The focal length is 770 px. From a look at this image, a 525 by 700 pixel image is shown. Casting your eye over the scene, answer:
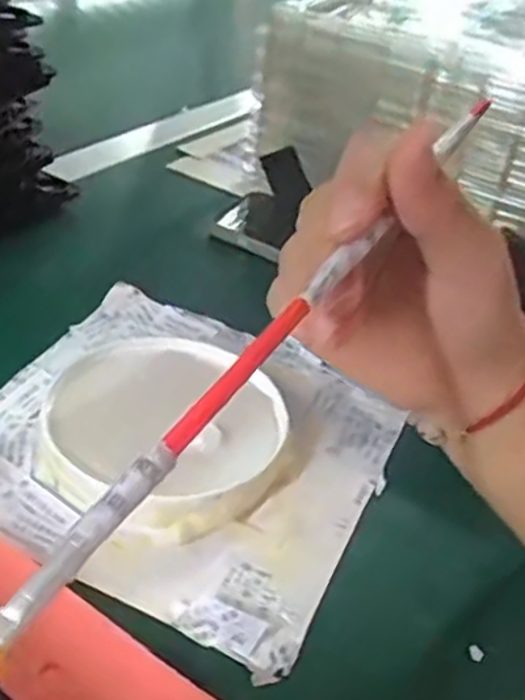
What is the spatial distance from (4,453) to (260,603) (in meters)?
0.144

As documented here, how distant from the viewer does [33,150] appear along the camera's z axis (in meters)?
0.567

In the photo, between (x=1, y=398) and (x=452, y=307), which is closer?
(x=452, y=307)

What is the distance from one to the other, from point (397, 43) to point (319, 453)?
0.994 ft

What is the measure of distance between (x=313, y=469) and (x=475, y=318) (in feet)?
0.529

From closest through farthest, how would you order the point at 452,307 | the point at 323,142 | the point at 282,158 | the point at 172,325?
the point at 452,307 → the point at 172,325 → the point at 282,158 → the point at 323,142

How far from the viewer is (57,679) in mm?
268

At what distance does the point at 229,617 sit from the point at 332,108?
397 mm

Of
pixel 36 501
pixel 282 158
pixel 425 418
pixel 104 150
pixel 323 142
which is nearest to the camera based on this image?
pixel 425 418

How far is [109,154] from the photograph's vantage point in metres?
0.759

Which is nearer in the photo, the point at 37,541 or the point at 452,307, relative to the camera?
the point at 452,307

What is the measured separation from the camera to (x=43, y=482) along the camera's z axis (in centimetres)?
35.3

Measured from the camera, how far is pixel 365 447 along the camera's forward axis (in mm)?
401

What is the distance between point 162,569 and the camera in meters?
0.324

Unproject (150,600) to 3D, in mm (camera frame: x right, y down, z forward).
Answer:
(-46, 103, 311)

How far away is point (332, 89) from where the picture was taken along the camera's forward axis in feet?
1.854

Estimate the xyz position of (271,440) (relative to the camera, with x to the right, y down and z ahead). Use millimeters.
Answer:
(4, 46, 388)

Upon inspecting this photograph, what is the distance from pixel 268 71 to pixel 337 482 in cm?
33.6

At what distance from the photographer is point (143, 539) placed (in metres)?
0.334

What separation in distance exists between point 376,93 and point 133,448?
0.314 metres

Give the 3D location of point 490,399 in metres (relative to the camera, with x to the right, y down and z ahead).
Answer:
(0.082, 0.018, 0.282)

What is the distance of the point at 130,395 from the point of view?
15.98 inches

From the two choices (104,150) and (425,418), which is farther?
(104,150)
